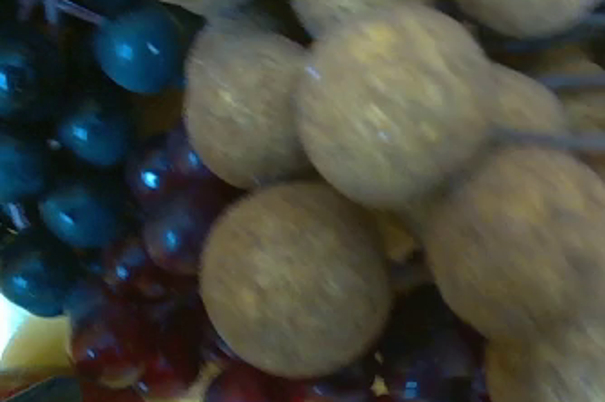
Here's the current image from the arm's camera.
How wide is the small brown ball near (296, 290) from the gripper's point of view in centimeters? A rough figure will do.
~3 cm
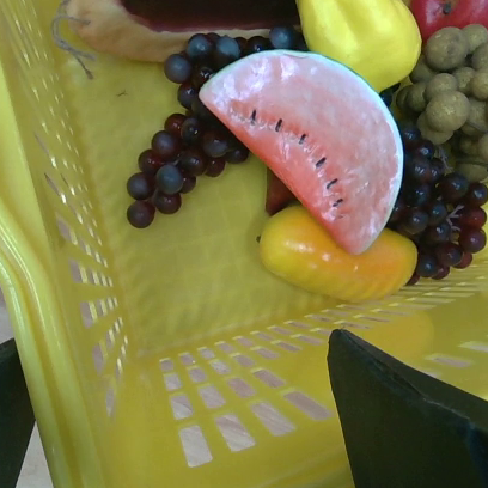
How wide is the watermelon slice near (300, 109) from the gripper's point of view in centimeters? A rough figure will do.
~8 cm
